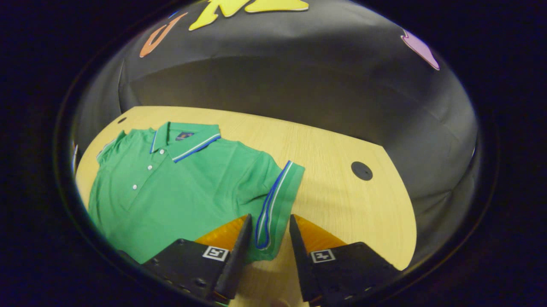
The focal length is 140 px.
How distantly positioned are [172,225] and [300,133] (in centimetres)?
30.8

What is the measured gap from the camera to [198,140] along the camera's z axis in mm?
225

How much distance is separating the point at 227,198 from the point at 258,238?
68 millimetres

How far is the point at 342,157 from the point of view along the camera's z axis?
258mm

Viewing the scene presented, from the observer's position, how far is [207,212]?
0.135m

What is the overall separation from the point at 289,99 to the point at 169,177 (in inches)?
11.66

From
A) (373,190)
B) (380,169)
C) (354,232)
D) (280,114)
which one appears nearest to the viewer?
(354,232)

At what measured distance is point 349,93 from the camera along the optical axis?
0.774 feet

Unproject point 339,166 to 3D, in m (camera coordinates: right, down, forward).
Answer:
(0.121, 0.021, 0.233)

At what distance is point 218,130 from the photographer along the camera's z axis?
0.260 metres

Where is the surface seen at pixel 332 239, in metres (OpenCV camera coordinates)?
(0.046, 0.075, 0.083)

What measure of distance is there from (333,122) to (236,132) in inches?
9.43

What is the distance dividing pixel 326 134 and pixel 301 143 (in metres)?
0.095

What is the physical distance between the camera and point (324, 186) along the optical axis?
193mm

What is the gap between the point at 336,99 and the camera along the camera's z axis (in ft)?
0.851

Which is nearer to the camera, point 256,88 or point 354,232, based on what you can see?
point 354,232

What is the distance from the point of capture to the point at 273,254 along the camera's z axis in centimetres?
10.8

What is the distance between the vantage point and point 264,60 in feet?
0.704

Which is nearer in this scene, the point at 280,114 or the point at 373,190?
the point at 373,190

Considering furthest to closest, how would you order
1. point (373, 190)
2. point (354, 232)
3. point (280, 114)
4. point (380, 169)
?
point (280, 114), point (380, 169), point (373, 190), point (354, 232)

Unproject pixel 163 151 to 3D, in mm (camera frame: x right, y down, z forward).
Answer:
(-203, -12, 190)

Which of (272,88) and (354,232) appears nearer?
(354,232)

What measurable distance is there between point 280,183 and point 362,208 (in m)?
0.136
